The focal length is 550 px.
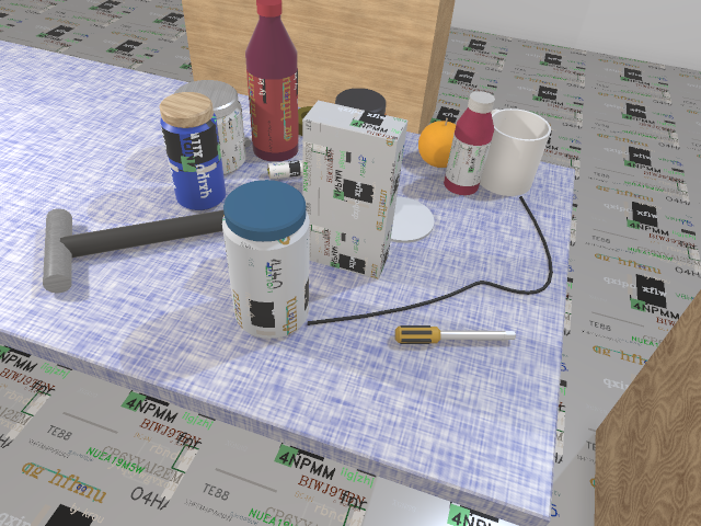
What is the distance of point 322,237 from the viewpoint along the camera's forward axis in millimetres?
602

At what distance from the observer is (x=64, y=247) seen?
0.594m

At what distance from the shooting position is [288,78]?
693mm

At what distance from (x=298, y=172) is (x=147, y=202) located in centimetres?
19.6

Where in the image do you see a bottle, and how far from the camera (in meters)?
[273, 86], 0.691 meters

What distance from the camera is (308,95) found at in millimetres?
1890

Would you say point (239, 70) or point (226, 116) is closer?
point (226, 116)

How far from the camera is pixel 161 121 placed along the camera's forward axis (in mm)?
616

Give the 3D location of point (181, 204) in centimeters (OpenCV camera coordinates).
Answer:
(-20.9, -7.2, 68.0)

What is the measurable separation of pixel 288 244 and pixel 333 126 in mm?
121

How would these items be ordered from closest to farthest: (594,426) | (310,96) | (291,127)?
(291,127) → (594,426) → (310,96)

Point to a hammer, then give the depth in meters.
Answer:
(111, 240), 0.610 meters

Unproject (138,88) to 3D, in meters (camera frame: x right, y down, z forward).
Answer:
(-0.344, -0.284, 0.895)

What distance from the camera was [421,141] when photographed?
0.758 meters

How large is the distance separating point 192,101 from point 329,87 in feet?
4.255

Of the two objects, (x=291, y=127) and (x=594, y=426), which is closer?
(x=291, y=127)

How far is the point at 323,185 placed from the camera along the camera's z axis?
0.553 m

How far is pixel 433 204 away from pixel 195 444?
0.736 metres

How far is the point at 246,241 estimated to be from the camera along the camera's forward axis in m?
0.462

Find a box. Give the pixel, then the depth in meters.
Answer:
(351,185), 0.542 meters
